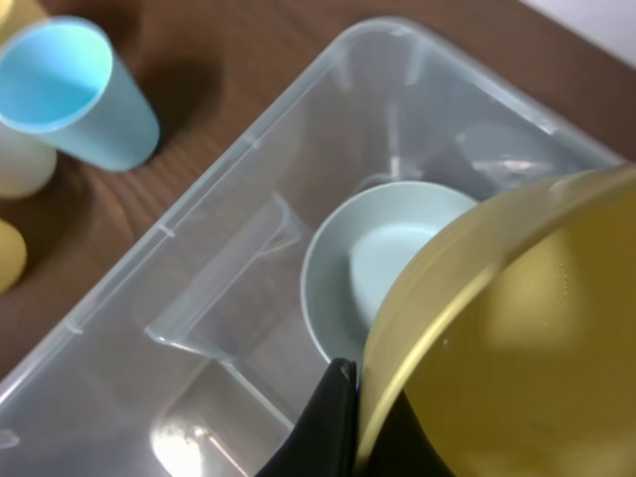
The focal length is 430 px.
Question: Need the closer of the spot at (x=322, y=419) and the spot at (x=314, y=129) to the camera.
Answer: the spot at (x=322, y=419)

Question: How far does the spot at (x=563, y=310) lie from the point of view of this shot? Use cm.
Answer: around 12.0 cm

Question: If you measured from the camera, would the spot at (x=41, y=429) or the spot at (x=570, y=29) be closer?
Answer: the spot at (x=41, y=429)

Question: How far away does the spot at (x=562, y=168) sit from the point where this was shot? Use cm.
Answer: around 17.5 cm

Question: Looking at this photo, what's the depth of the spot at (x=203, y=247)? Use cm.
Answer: around 19.7 cm

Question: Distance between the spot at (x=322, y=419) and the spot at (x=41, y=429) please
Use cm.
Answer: around 17.4 cm

